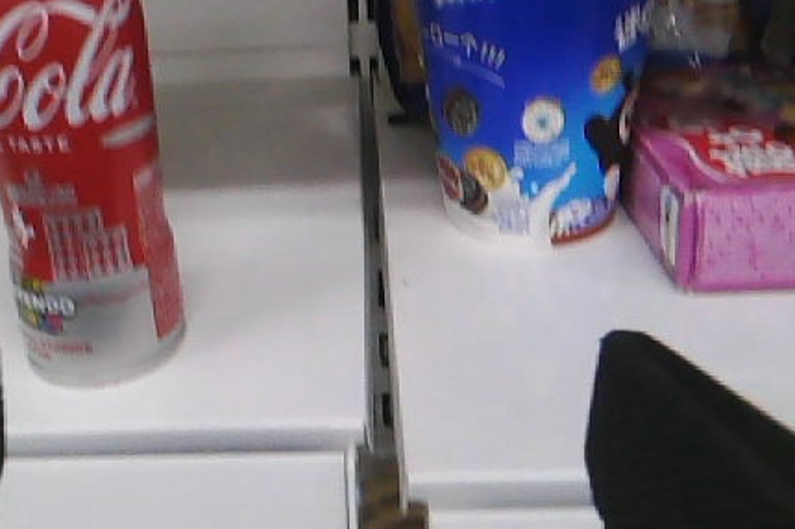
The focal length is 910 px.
* **the pink box at <764, 198> lateral offset from the jaws:** 146 mm to the right
* **jaw tips to the pink box at <764, 198> forward along the approach axis:** 162 mm
* **L/R of the blue cup at <540, 69> w.r.t. gripper:** right
